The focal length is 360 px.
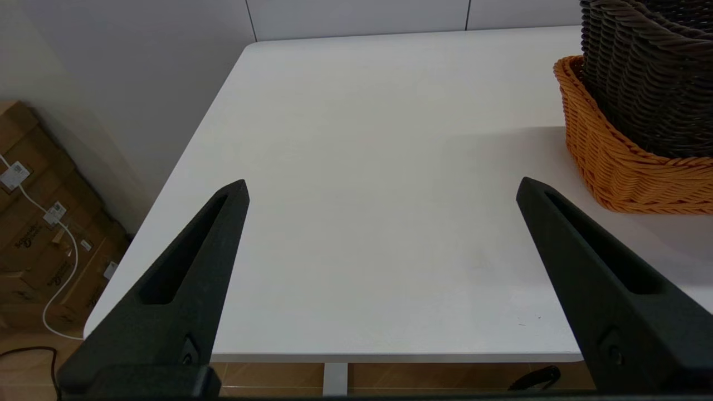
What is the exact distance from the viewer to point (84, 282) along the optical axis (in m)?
1.079

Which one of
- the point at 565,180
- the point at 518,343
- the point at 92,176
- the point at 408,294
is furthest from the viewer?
the point at 92,176

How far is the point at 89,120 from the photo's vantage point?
87.3 cm

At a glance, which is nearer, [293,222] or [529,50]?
[293,222]

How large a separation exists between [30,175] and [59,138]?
11.3 centimetres

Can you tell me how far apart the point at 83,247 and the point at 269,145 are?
3.186ft

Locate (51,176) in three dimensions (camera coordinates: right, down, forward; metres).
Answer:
(-0.838, -0.077, 0.960)

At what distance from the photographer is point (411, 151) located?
439 mm

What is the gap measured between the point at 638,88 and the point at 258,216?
0.357 metres

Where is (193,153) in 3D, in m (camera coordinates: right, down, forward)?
(-0.213, -0.065, 0.450)

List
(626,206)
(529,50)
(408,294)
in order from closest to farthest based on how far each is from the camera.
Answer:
(408,294) → (626,206) → (529,50)

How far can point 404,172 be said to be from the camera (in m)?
0.414

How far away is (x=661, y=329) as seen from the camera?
0.215 ft

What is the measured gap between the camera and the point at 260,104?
0.525 metres

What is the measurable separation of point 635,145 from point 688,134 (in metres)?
0.036

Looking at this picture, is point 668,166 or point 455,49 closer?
point 668,166

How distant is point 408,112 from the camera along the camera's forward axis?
0.498m

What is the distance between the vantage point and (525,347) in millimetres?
270

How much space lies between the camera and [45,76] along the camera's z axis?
31.11 inches

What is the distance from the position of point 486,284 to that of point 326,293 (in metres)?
0.138

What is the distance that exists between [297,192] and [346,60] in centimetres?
32.3

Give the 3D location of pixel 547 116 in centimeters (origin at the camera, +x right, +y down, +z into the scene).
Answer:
(24.9, -11.9, 48.1)

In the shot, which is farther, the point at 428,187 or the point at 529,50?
the point at 529,50
